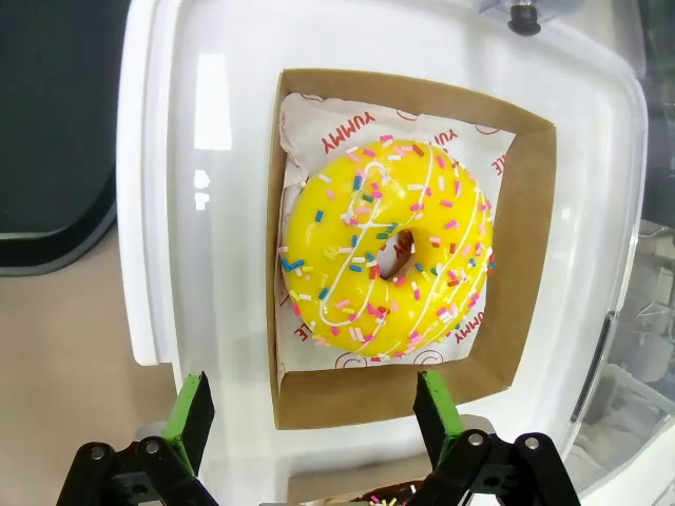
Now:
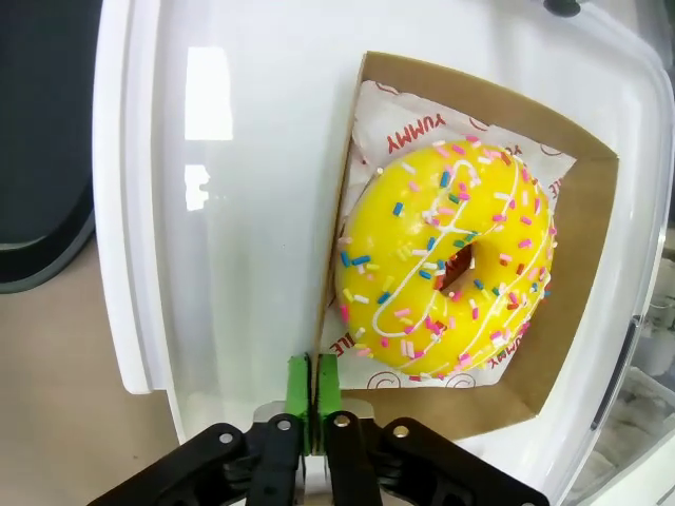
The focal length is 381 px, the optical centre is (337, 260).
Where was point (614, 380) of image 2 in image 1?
[591, 374]
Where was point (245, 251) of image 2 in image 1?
[243, 245]
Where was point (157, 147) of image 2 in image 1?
[171, 154]
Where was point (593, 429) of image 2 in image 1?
[573, 421]
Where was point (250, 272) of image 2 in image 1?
[248, 263]
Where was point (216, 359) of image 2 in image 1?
[217, 340]
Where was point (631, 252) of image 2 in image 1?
[605, 252]
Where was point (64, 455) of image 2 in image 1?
[74, 433]
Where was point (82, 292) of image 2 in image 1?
[100, 279]
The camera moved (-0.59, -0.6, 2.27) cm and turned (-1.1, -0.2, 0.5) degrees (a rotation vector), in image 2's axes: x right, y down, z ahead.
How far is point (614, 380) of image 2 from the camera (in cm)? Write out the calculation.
In image 1: (591, 374)
Lens distortion: too large to triangulate
Estimated depth ≈ 21.9 cm
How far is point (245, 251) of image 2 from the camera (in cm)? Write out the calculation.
In image 1: (243, 245)
Lens distortion: small
Without the rotation = (243, 245) rotated by (1.1, 0.2, -0.5) degrees = (244, 238)
Parallax in y = 238 - 251 = -13 px
Pixels from centre = 238 - 260 = -22 px
Depth = (focal length × move down - pixels from centre × move ahead) / parallax = (381 × (-0.6) - (-22) × 2.27) / (-13) = (-228.6 - (-49.94)) / (-13) = -178.66 / (-13) = 13.7 cm
